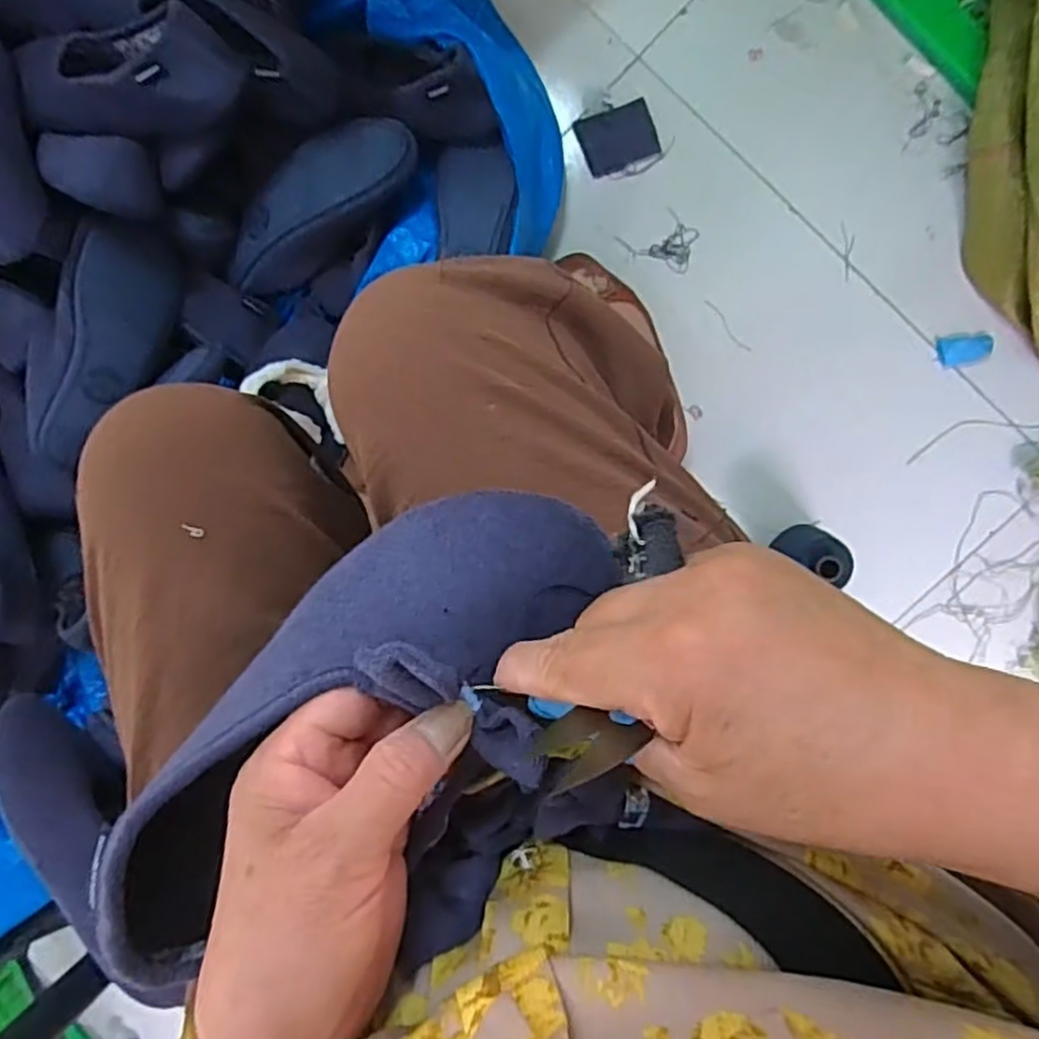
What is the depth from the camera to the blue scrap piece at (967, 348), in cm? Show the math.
Opposite edges: (935, 353), (993, 346)
Actual size parallel to the image plane ≈ 6.0 cm
Apparent size = √((993 - 935)² + (353 - 346)²) = 58 px
Focal length ≈ 720 px
Depth = focal length · actual size / apparent size = 720 · 6.0 / 58 = 74.5 cm
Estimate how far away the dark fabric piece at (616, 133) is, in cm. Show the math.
Opposite edges: (581, 151), (654, 124)
Actual size parallel to the image plane ≈ 8.1 cm
Apparent size = √((654 - 581)² + (151 - 124)²) = 78 px
Depth = focal length · actual size / apparent size = 720 · 8.1 / 78 = 74.8 cm
